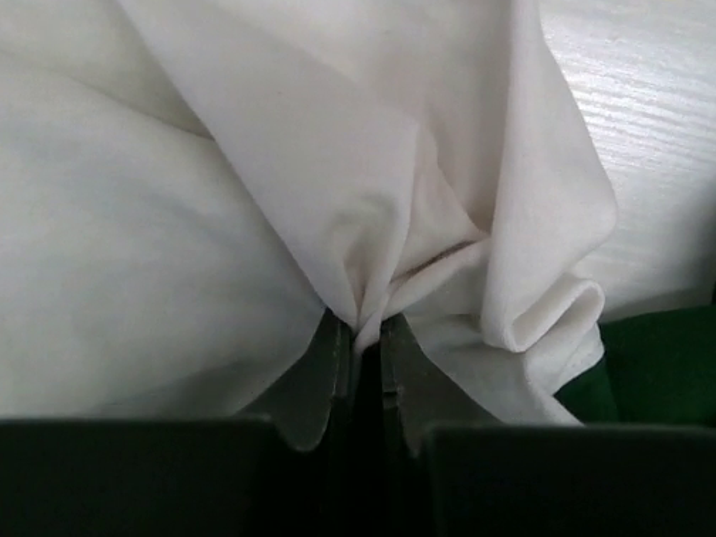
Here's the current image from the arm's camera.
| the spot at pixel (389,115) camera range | 13.0 centimeters. |
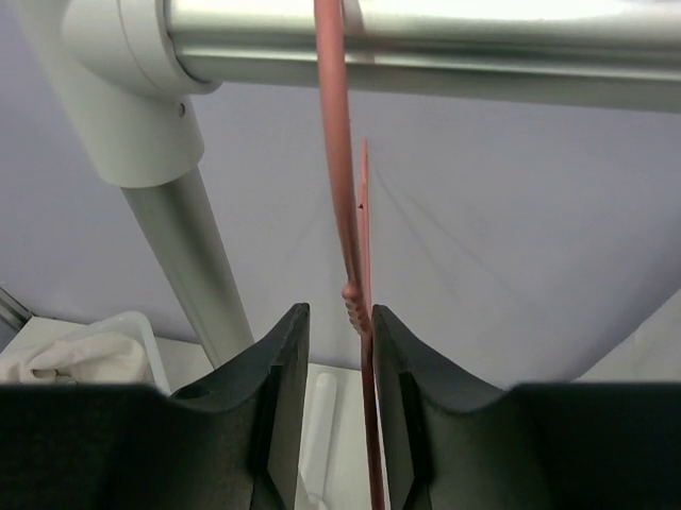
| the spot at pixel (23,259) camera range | 59.6 centimeters. |
